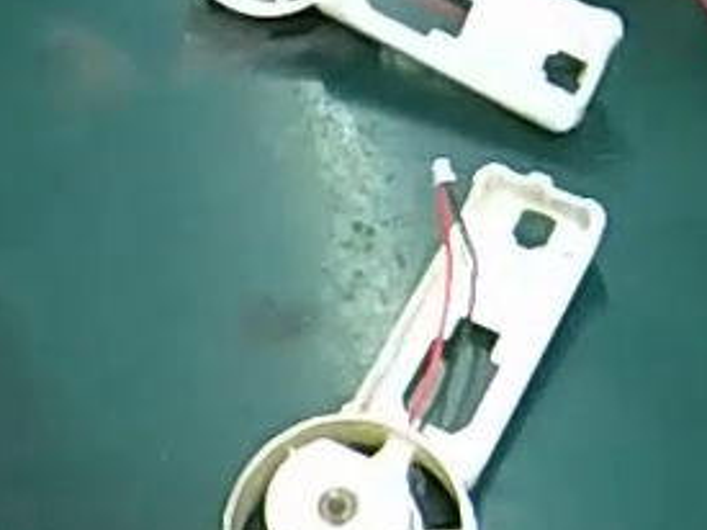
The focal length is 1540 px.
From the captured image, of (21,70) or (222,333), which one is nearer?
(222,333)

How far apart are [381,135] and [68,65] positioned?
0.066 metres

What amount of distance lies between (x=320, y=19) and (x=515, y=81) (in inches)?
1.83

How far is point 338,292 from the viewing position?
278mm

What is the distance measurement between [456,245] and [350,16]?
56 mm

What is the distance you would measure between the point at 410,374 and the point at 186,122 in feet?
0.244

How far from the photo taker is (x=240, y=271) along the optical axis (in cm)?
28.1

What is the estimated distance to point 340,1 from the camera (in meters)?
0.298

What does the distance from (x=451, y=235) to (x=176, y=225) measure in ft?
0.175

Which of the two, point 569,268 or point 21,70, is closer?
point 569,268

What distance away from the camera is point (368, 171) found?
0.964 ft

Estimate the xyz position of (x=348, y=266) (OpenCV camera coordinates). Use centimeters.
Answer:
(-0.1, 0.0, 28.1)

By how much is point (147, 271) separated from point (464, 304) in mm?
59

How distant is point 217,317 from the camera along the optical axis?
276mm

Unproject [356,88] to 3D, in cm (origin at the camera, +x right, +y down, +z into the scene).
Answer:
(0.1, -3.5, 30.7)

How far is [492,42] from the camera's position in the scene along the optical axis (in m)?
0.289

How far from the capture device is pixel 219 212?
289mm

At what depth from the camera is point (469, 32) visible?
29.0 centimetres

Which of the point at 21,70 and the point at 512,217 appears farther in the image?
the point at 21,70

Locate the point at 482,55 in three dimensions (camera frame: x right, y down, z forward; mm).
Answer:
(24, -40, 290)

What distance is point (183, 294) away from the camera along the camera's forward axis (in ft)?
0.915
